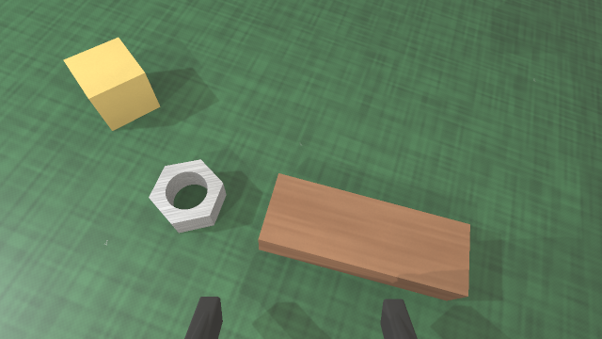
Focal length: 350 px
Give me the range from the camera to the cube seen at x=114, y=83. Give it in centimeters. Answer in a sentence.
The cube seen at x=114, y=83 appears at a camera distance of 18.3 cm.

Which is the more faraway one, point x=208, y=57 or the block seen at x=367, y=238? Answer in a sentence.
In this photo, of point x=208, y=57 and the block seen at x=367, y=238, the more distant one is point x=208, y=57.

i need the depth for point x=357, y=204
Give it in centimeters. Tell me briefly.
Point x=357, y=204 is at a depth of 17.7 cm.

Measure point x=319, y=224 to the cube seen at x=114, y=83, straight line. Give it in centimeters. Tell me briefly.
Point x=319, y=224 and the cube seen at x=114, y=83 are 13.1 cm apart.

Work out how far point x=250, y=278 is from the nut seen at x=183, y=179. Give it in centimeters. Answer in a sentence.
The distance of point x=250, y=278 from the nut seen at x=183, y=179 is about 6.4 cm.

